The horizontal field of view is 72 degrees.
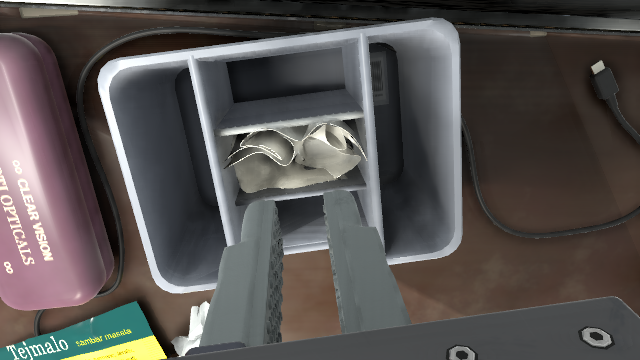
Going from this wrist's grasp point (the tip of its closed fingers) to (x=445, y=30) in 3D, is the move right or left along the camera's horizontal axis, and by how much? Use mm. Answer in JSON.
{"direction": "right", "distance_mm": 56}

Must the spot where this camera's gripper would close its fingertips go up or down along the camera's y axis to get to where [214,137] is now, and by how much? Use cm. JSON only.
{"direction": "up", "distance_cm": 3.2}

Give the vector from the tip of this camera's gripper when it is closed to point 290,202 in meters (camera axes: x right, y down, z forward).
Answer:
(-0.011, -0.001, 0.104)

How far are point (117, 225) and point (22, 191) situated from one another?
5.9cm

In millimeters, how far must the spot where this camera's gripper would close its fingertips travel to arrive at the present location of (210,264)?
77

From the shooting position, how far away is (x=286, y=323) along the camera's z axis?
310 millimetres

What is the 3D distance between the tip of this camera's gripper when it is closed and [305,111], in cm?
6.3

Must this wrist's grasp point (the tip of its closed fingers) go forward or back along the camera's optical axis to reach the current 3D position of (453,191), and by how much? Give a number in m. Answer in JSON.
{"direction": "forward", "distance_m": 0.034}

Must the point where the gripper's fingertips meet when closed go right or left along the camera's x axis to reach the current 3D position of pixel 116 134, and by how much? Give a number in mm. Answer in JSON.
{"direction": "left", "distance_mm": 76}

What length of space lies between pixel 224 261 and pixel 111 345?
0.23 meters

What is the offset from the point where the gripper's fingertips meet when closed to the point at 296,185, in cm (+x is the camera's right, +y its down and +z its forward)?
(-0.6, -1.2, 6.4)

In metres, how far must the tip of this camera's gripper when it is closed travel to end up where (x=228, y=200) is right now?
0.05

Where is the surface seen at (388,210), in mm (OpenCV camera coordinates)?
(38, 17, 245)

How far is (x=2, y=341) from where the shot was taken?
0.988 ft

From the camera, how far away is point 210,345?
0.293 ft

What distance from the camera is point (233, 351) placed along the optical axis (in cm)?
7.4

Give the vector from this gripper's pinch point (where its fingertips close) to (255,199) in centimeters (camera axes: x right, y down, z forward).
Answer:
(-2.5, -0.5, 5.4)

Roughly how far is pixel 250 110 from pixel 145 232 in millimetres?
78

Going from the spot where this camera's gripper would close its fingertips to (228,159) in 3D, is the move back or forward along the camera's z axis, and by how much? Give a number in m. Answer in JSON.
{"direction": "forward", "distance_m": 0.051}

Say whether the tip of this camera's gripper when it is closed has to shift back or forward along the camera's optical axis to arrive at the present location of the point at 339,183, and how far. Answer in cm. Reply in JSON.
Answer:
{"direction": "forward", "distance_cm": 6.1}
